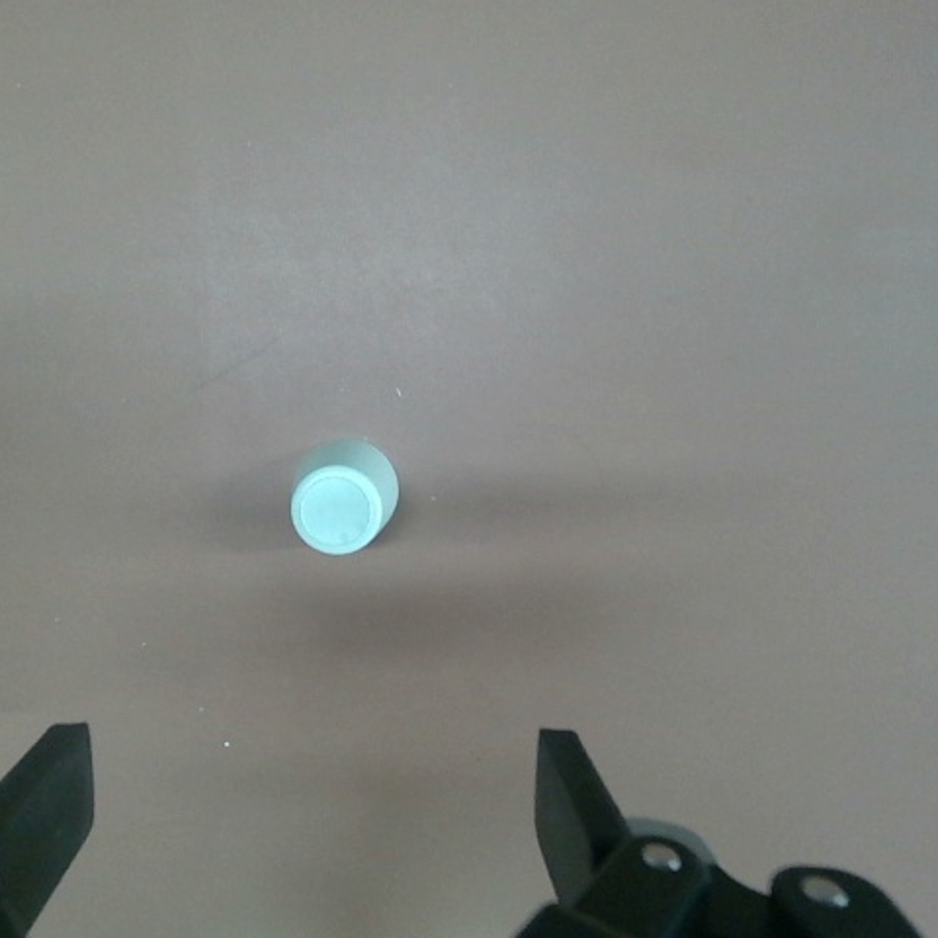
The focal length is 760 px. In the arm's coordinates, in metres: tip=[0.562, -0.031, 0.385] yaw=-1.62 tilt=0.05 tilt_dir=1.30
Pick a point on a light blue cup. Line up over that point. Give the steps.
Light blue cup: pixel (342, 503)
Spot straight below the gripper: (372, 516)
Error right in the image ≈ -0.018 m
Error up in the image ≈ 0.009 m
Image right, in the arm's axes = (cos(yaw), sin(yaw)) = (cos(-1.62), sin(-1.62)) = (-0.049, -0.999)
Image up, in the arm's axes = (-sin(yaw), cos(yaw)) = (0.999, -0.049)
Move = error right × image right + error up × image up = -0.018 × (-0.049, -0.999) + 0.009 × (0.999, -0.049) = (0.010, 0.018) m
Target = tip + move = (0.562, -0.031) + (0.010, 0.018) = (0.572, -0.013) m
Length of the move = √(0.010² + 0.018²) = 0.021 m
Already lined up (within 0.02 m)? 0.021 ≥ 0.02, so no
